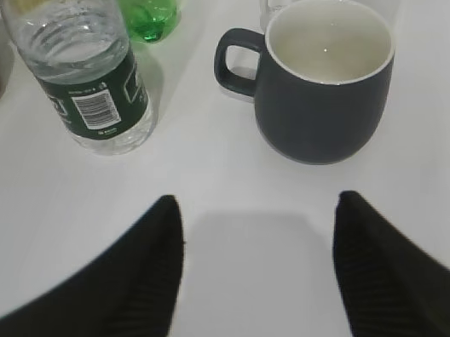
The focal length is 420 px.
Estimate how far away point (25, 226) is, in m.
0.258
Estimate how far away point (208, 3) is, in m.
0.375
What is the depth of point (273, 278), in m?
0.242
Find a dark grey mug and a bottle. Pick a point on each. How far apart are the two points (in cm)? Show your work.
Dark grey mug: at (320, 86), depth ≈ 22.1 cm
Bottle: at (60, 14), depth ≈ 20.2 cm
Gap across the image ≈ 13.1 cm
Depth gap = 22.1 − 20.2 = 1.9 cm
Total distance = √(gap across the image² + depth gap²) = √(13.1² + 1.9²) = 13.2 cm
